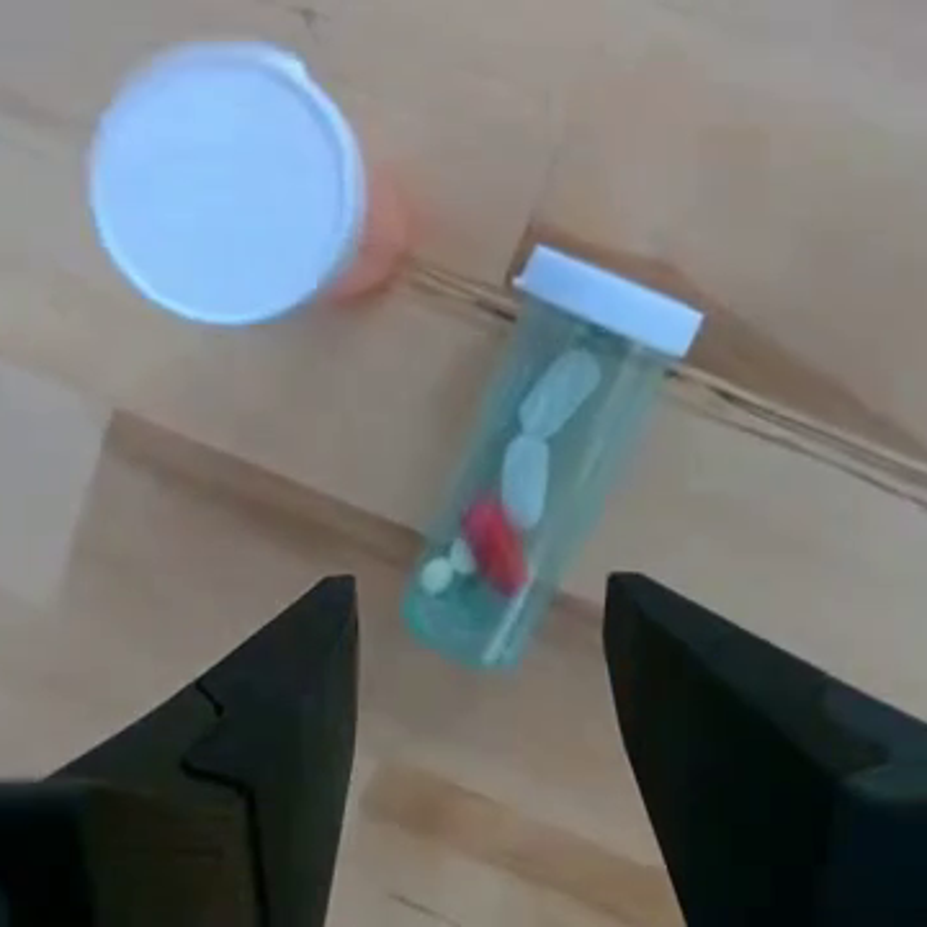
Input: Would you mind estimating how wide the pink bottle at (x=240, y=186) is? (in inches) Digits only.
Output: 1.0
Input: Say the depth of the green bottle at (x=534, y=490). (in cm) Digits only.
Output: 14.5
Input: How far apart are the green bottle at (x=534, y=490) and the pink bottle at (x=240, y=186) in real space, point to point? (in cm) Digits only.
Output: 8.2
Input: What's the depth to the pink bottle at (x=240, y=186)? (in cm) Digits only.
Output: 7.8
